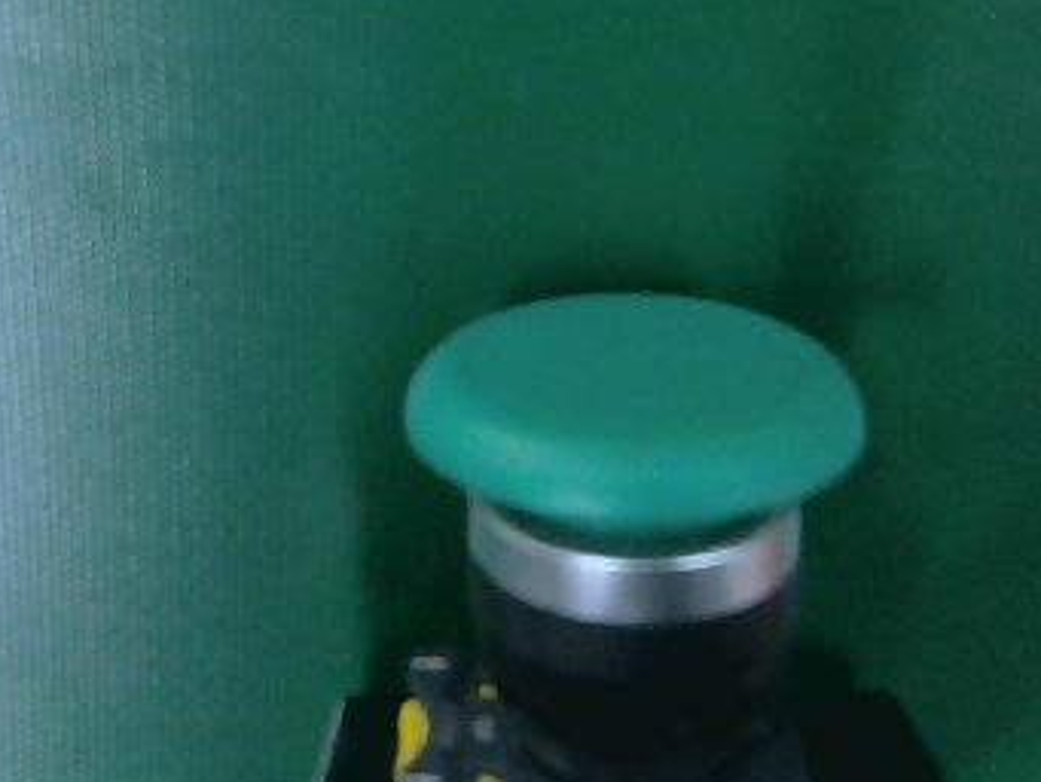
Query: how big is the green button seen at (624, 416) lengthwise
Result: It's about 4.0 centimeters long.
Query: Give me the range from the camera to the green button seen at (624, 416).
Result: Roughly 12.0 centimeters.
